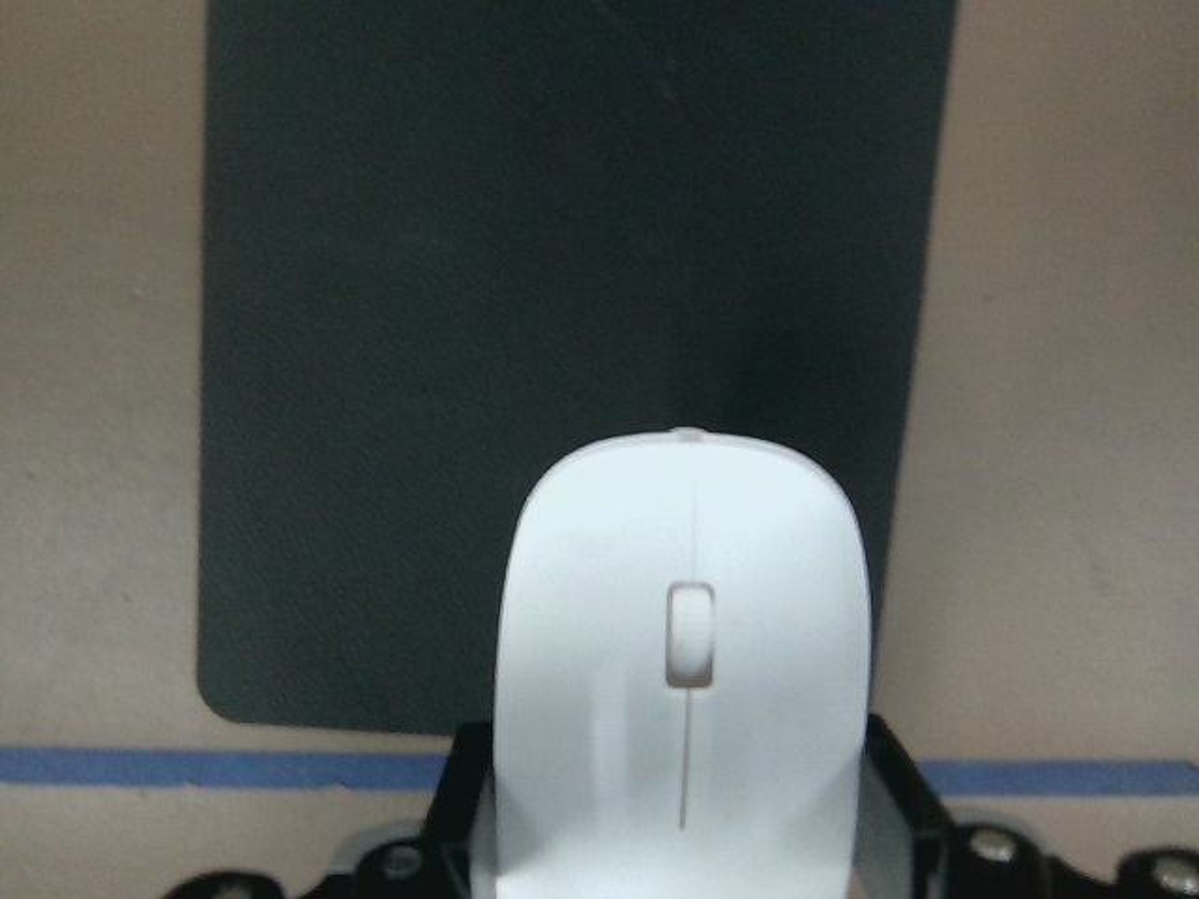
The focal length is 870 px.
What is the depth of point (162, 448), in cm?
20.4
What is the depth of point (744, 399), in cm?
20.6
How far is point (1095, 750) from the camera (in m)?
0.225
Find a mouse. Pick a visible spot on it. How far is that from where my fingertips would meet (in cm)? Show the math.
Where the fingertips would meet: at (667, 763), depth ≈ 16.0 cm
Mouse: at (684, 654), depth ≈ 13.7 cm
Forward = object depth - fingertip depth = 13.7 - 16.0 = -2.3 cm
Right of the fingertips ≈ 0.1 cm
Down from the fingertips ≈ -2.5 cm
Total distance = √(forward² + right² + down²) = √((-2.3)² + 0.1² + (-2.5)²) = 3.4 cm
